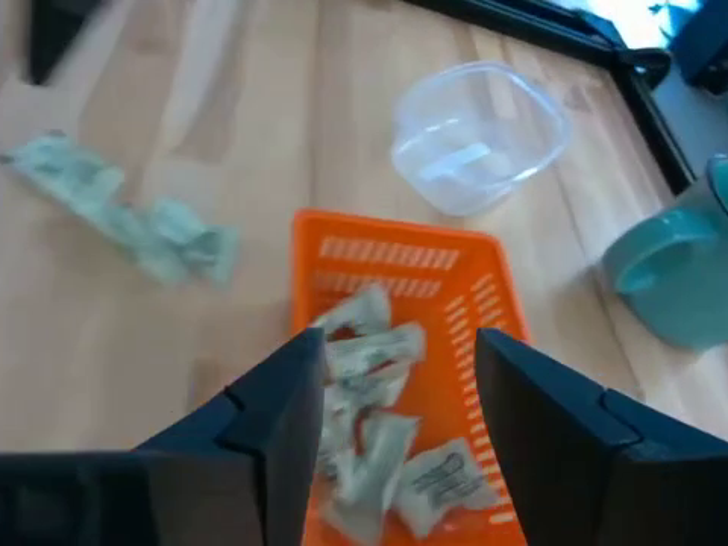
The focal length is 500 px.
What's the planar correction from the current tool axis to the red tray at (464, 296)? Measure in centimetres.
4.5 centimetres right; 5.5 centimetres down.

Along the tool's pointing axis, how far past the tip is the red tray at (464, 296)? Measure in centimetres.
15.6 centimetres.

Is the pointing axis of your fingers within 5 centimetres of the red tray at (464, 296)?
Nope.

